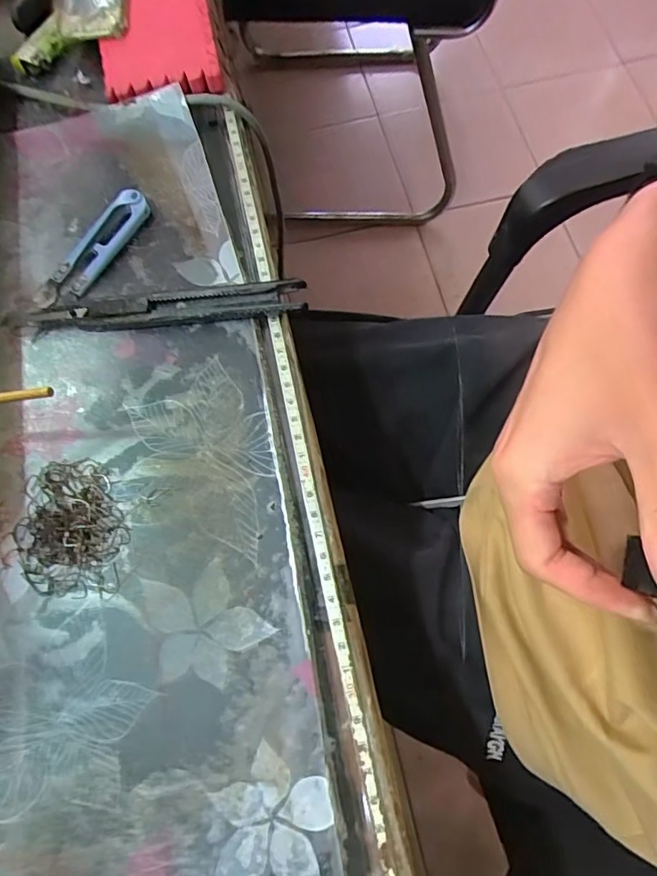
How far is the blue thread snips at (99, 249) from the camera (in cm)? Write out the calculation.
Opposite edges: (139, 191), (40, 309)
Real size across the view ≈ 8.6 cm
Size in the image = sqrt((139 - 40)^2 + (309 - 191)^2) = 154 px
Focal length ≈ 520 px
Distance from the camera = focal length * real size / size in the image = 520 * 8.6 / 154 = 29.0 cm
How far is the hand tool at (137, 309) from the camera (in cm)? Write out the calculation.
Opposite edges: (5, 320), (305, 288)
Real size across the view ≈ 16.2 cm
Size in the image = sqrt((305 - 5)^2 + (320 - 288)^2) = 302 px
Distance from the camera = focal length * real size / size in the image = 520 * 16.2 / 302 = 27.9 cm
